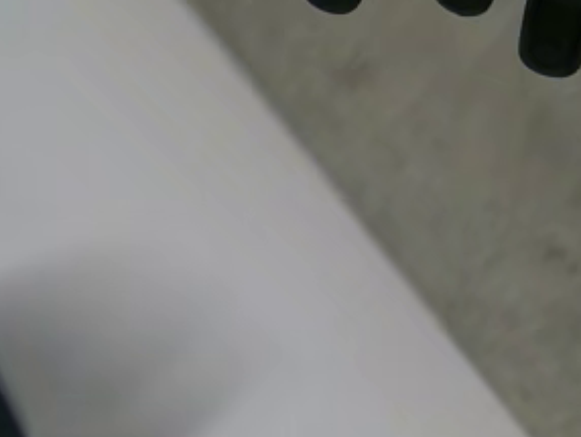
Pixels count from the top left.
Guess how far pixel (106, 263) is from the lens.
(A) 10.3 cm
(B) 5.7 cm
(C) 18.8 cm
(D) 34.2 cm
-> (D) 34.2 cm
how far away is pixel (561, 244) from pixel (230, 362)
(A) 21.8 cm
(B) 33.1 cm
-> (B) 33.1 cm
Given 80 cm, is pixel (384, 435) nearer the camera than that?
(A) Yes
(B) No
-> (A) Yes
